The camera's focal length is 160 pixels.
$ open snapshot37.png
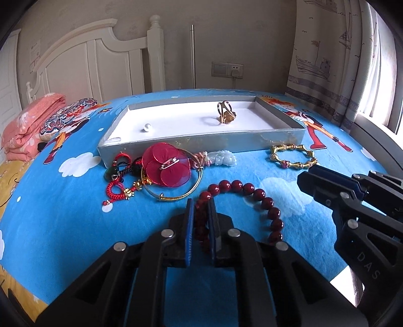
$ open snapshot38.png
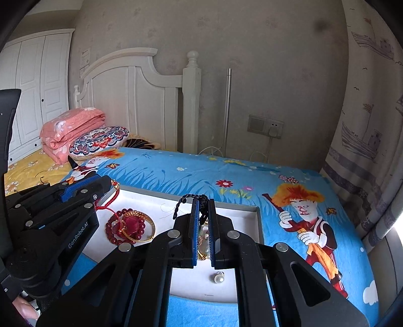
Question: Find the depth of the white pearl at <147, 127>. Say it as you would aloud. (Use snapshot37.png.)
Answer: Twenty-four centimetres.

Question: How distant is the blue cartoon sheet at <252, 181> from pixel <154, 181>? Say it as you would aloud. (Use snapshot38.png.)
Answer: Twenty-five centimetres.

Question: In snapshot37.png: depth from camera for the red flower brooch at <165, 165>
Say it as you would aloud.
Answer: Fourteen centimetres.

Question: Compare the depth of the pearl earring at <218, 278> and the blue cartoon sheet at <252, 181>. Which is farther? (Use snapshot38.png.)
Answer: The blue cartoon sheet.

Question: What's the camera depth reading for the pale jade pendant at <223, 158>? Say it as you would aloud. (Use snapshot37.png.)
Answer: Seventeen centimetres.

